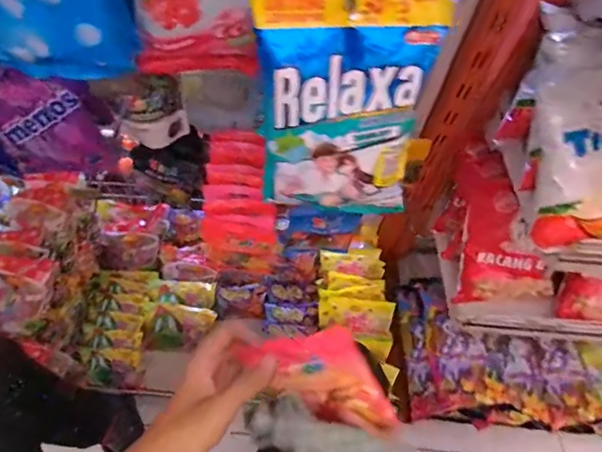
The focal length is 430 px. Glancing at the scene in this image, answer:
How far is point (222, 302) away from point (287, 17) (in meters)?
0.68

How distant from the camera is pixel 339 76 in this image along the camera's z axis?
31.5 cm

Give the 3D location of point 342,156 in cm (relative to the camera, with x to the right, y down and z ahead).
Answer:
(3.1, -5.6, 34.7)

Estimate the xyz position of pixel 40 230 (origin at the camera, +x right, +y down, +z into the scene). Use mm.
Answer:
(-476, 8, 731)

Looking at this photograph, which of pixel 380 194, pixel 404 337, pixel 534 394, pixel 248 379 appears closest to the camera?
pixel 248 379

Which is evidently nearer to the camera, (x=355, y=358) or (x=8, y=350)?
(x=355, y=358)

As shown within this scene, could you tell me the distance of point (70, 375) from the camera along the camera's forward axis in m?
0.77

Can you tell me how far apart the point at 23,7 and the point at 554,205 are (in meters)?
0.50

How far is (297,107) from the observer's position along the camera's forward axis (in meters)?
0.32

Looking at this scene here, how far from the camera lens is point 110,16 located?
0.34 meters

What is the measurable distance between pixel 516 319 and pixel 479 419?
25.4cm

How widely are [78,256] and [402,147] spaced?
0.68 m

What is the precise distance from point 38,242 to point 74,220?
0.08m

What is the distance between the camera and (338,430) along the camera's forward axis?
339 mm

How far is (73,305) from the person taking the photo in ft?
2.57

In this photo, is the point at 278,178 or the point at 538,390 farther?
the point at 538,390

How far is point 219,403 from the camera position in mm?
324

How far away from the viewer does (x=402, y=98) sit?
325 millimetres

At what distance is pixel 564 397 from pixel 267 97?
79.7cm

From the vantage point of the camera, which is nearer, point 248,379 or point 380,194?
point 248,379

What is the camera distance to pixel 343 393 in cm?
36.3

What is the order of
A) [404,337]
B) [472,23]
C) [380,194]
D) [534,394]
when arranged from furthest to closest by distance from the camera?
[404,337]
[534,394]
[472,23]
[380,194]

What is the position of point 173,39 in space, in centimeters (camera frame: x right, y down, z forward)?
(-11.5, -16.7, 36.7)
